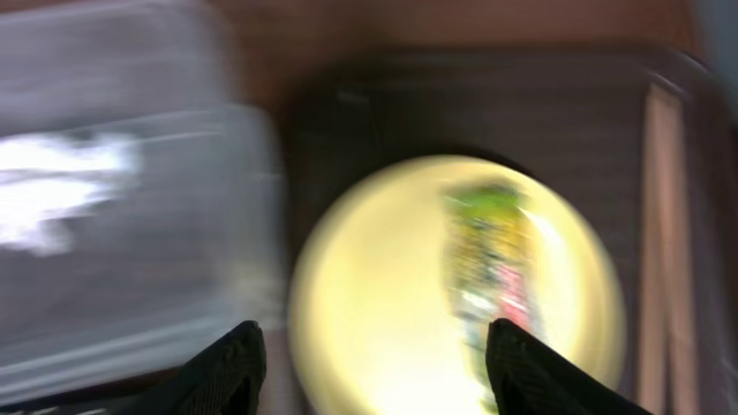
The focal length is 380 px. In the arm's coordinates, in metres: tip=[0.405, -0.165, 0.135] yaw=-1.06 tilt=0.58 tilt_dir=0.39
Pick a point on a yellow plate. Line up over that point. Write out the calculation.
Yellow plate: at (381, 301)
Going straight down, the gripper lands at: (352, 289)
Offset right in the picture ≈ 0.018 m
Offset up in the picture ≈ -0.007 m
Picture right, in the arm's axes = (cos(yaw), sin(yaw)) = (cos(-1.06), sin(-1.06)) = (0.489, -0.872)
Picture up, in the arm's axes = (-sin(yaw), cos(yaw)) = (0.872, 0.489)
Move = offset right × picture right + offset up × picture up = 0.018 × (0.489, -0.872) + (-0.007) × (0.872, 0.489) = (0.003, -0.019) m
Target = tip + move = (0.405, -0.165) + (0.003, -0.019) = (0.408, -0.184) m
Length of the move = √(0.003² + (-0.019)²) = 0.019 m
Lined up already (within 0.02 m)? 0.019 < 0.02, so yes
